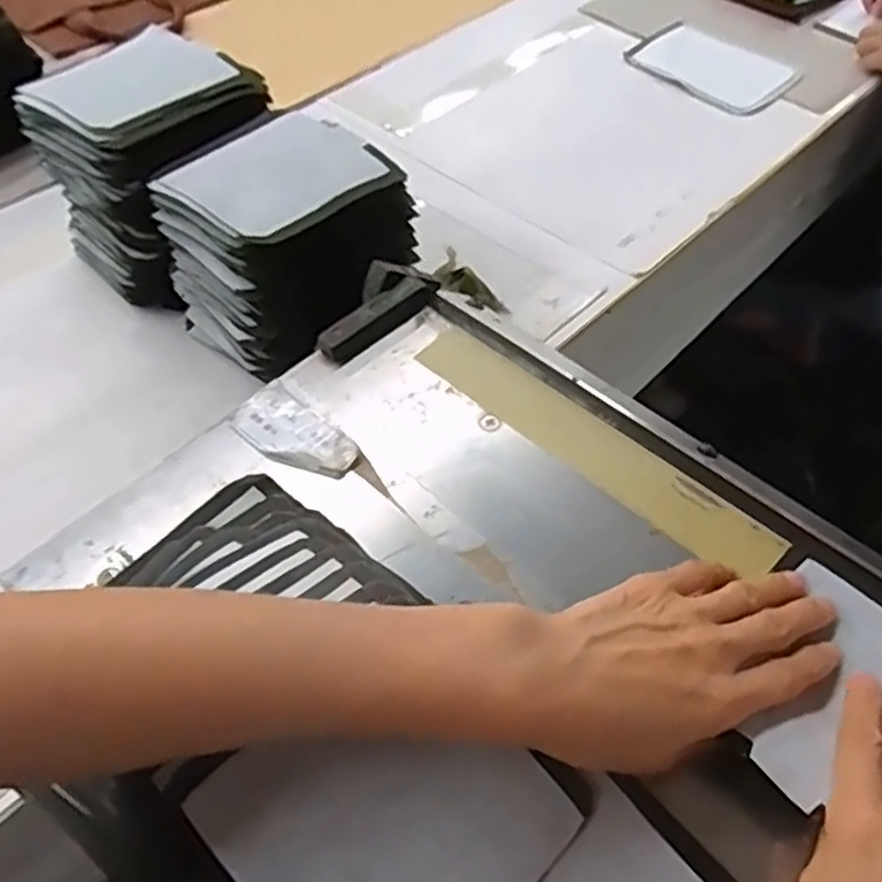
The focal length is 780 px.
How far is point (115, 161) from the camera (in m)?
0.592
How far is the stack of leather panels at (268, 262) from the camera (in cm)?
61.7
